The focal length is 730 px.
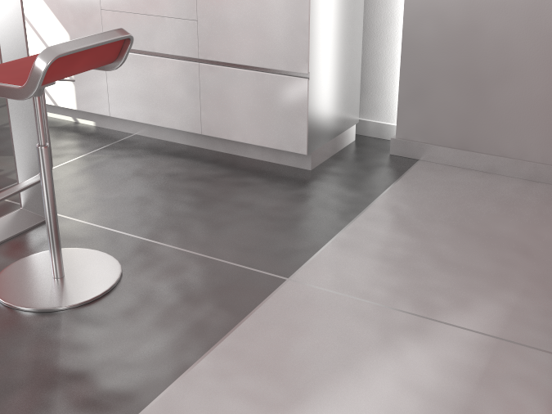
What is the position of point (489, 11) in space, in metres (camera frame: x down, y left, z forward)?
(-0.88, -0.97, 3.20)

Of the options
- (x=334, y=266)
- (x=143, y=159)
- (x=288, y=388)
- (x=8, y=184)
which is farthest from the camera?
(x=143, y=159)

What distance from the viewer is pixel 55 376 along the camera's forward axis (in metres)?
2.07

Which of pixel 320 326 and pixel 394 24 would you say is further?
pixel 394 24

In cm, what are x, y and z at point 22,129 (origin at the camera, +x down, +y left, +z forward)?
(-30, 97, 283)

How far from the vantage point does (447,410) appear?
1916mm

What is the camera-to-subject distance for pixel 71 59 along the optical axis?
210cm

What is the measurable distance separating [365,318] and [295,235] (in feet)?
2.06

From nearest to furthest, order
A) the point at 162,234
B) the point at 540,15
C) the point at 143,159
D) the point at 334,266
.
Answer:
1. the point at 334,266
2. the point at 162,234
3. the point at 540,15
4. the point at 143,159

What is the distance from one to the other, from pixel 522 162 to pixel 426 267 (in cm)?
106

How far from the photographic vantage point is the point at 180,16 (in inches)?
137

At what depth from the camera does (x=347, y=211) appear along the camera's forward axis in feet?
10.0

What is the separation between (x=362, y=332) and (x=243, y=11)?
172 centimetres

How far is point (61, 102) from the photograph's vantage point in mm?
4105

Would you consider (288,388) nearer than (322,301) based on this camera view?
Yes

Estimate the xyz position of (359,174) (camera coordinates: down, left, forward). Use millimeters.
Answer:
(-154, -398, 3439)

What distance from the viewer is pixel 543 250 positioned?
2.73 metres

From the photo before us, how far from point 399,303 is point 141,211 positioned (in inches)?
47.6

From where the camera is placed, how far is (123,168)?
11.5ft

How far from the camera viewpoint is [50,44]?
3991 millimetres

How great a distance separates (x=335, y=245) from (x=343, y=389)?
2.80 ft

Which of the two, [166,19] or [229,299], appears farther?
[166,19]

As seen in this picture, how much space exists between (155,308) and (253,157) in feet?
4.61
